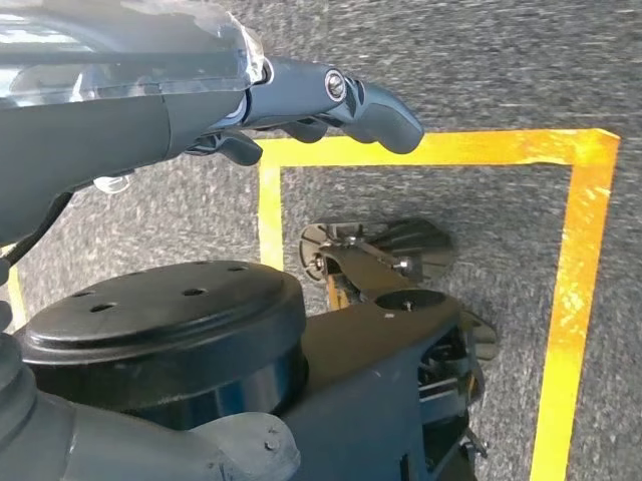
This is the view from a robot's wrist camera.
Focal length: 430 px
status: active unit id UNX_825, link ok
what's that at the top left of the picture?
it's a dark grey robotic hand with its fingers pointing to the right.
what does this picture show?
it shows dark robot parts, including a mechanical hand, above a grey floor marked with yellow tape.
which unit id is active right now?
UNX_825
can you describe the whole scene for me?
a dark robotic hand reaches in from the left, with a round black housing and a chunky mechanical limb below it. underneath is a speckled grey floor with strips of yellow tape laid out in a boxy outline.
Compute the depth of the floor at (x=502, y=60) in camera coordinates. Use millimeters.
467
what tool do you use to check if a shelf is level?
a spirit level
